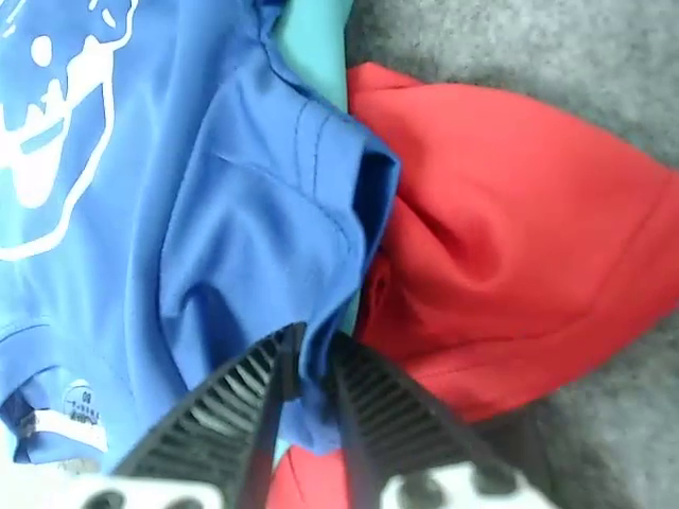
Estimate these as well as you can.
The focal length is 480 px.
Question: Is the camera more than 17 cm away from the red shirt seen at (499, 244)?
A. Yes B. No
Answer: B

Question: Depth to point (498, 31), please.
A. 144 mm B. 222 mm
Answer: A

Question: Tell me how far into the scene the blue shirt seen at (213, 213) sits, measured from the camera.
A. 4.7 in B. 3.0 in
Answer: A

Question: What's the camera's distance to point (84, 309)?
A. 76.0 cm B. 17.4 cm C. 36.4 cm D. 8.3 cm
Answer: B

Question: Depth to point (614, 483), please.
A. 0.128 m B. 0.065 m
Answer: A

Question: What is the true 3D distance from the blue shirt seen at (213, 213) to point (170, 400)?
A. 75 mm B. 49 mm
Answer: B

